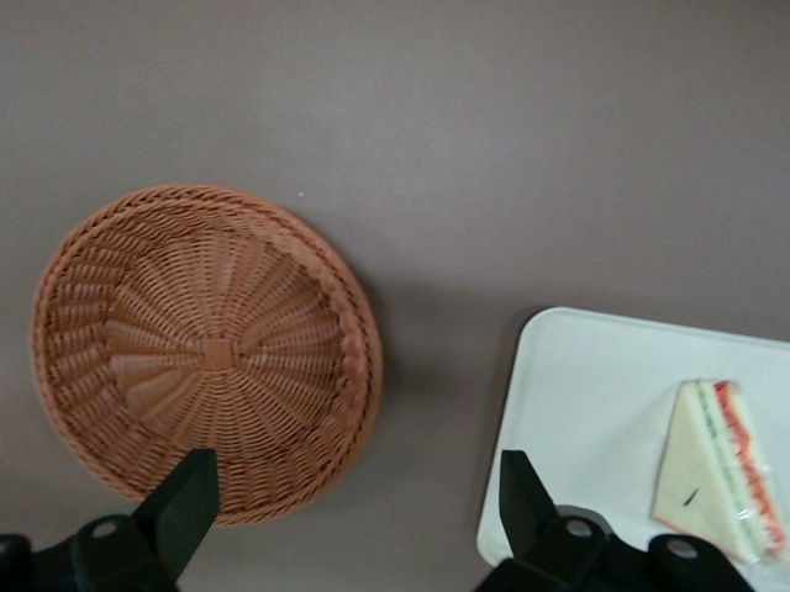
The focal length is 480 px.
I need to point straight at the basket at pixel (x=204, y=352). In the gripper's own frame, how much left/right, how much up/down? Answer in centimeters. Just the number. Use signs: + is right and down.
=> -16.1, 3.6
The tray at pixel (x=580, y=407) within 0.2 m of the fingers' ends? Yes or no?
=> no
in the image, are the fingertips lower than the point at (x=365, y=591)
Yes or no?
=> no
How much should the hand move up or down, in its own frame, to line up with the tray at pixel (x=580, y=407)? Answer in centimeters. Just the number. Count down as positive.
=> 9.0
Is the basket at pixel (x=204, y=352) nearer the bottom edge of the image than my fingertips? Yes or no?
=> no
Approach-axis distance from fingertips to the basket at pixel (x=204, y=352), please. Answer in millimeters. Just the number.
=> 264
